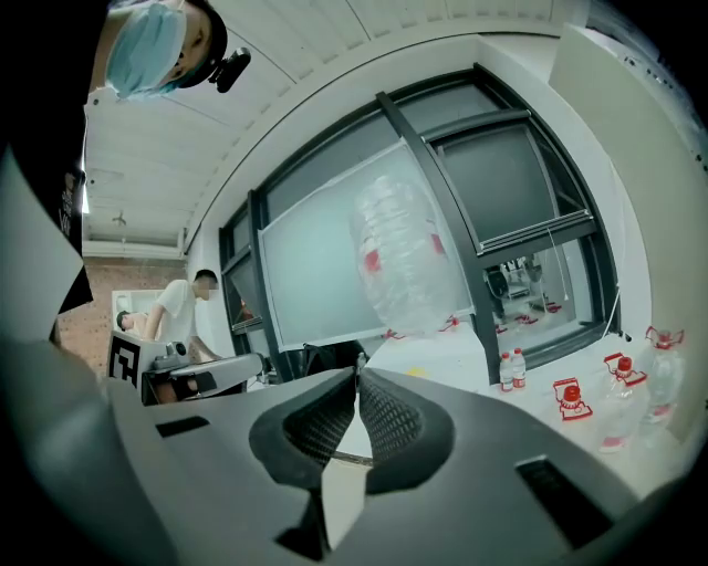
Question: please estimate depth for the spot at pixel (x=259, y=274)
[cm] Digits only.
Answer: 162.3

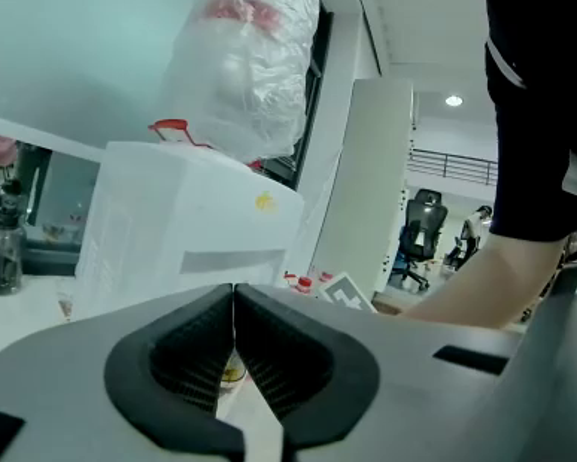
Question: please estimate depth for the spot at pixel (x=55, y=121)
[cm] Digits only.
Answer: 41.9

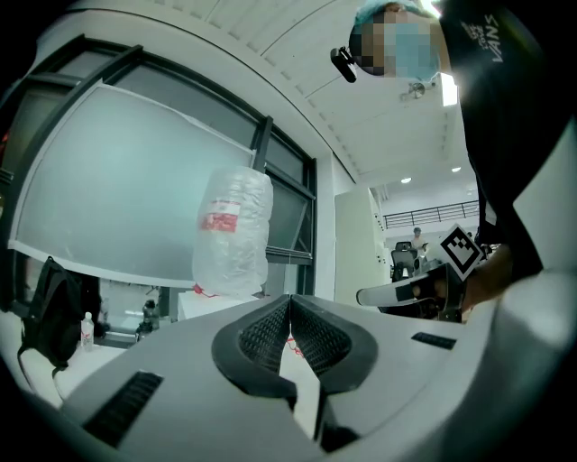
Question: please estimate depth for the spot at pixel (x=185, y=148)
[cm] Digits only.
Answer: 82.9

